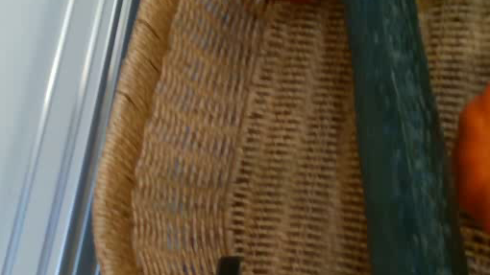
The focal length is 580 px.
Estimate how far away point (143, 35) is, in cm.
32.3
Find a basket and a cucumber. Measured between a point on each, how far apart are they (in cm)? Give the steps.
Basket: pixel (231, 157), depth ≈ 35.2 cm
Cucumber: pixel (420, 273), depth ≈ 23.0 cm
Difference across the image ≈ 9.4 cm
Depth difference = 35.2 − 23.0 = 12.2 cm
Total distance = √(difference across the image² + depth difference²) = √(9.4² + 12.2²) = 15.4 cm
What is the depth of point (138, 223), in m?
0.31
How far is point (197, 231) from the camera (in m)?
0.33
